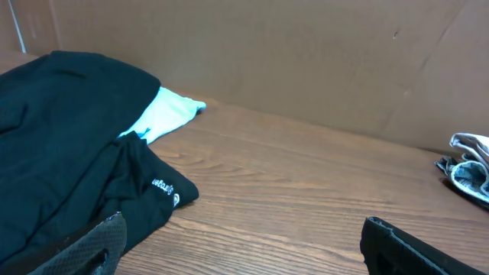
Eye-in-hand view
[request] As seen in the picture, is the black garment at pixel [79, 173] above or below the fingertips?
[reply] above
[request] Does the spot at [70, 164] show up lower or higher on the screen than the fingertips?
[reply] higher
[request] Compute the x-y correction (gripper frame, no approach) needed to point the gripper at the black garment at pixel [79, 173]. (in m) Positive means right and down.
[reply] -0.191, 0.088
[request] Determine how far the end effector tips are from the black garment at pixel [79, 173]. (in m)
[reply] 0.267
